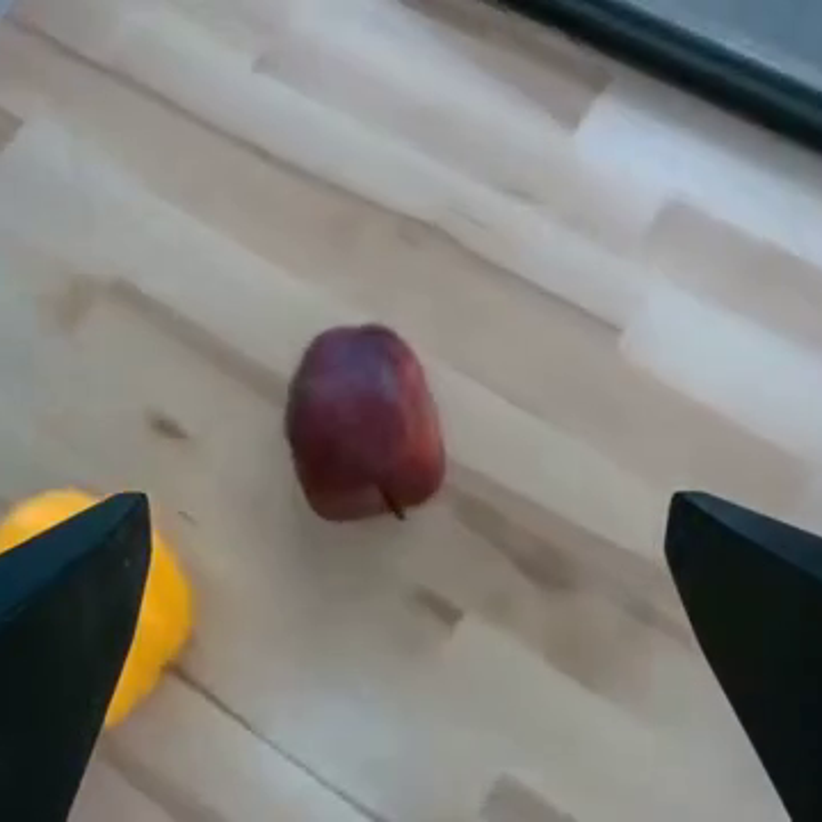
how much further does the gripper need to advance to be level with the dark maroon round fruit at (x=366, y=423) approximately 15.3 cm
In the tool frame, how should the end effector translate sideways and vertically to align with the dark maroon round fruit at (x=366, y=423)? 0.7 cm to the left and 4.2 cm down
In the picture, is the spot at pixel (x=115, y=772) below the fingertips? yes
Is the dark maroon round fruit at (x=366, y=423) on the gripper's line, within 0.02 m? no
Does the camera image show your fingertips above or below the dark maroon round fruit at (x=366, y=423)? below
